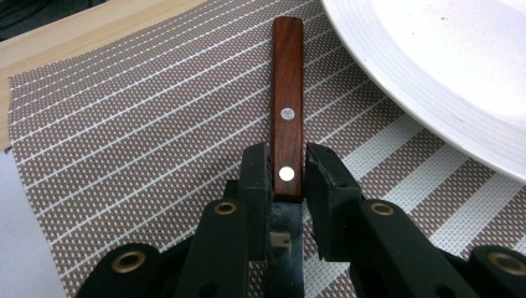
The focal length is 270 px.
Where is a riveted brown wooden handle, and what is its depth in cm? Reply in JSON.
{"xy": [287, 34], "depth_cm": 12.4}
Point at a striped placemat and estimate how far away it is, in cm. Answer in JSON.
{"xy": [139, 116], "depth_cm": 12.4}
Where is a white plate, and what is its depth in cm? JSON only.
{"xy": [439, 50], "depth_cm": 14.1}
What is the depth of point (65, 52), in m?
0.16
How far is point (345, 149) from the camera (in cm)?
12.1
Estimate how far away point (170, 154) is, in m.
0.12
